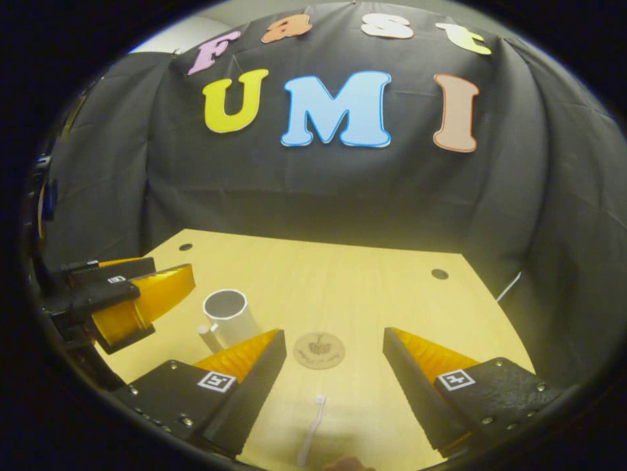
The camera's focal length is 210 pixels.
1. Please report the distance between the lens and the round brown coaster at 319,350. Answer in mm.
292
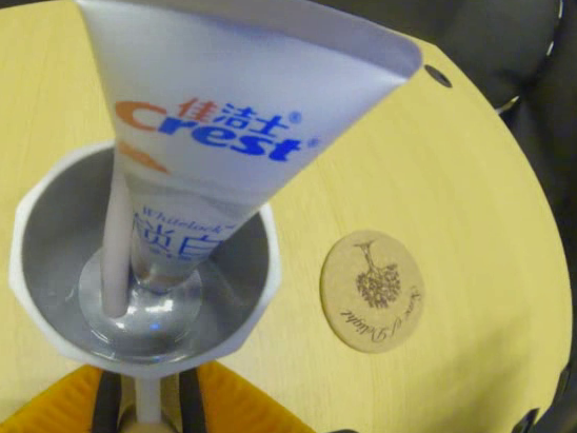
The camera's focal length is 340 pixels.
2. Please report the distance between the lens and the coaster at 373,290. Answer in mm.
237
